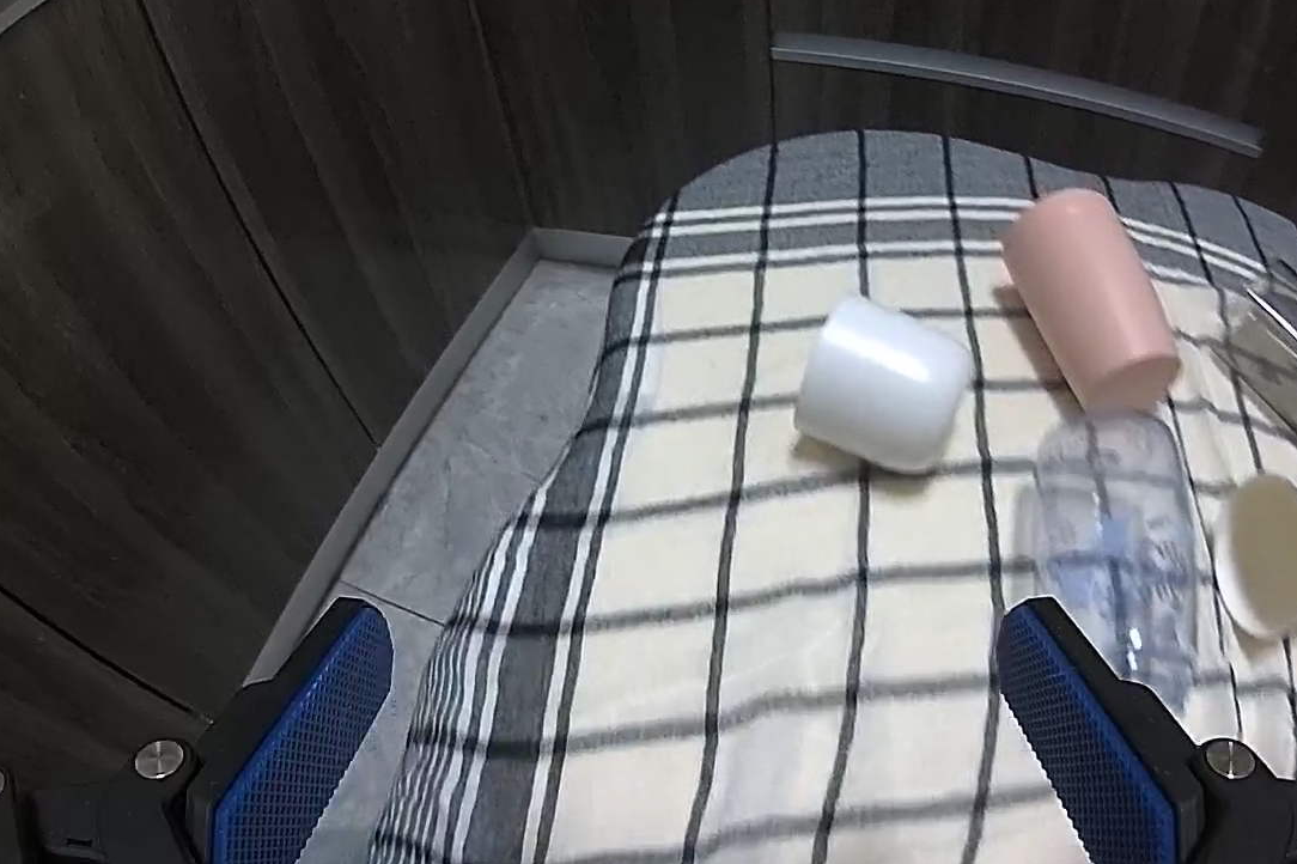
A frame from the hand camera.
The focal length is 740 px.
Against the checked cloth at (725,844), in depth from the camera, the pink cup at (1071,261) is farther.
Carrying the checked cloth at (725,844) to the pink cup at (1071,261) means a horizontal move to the right in the frame.
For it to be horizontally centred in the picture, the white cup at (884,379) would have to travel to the left.
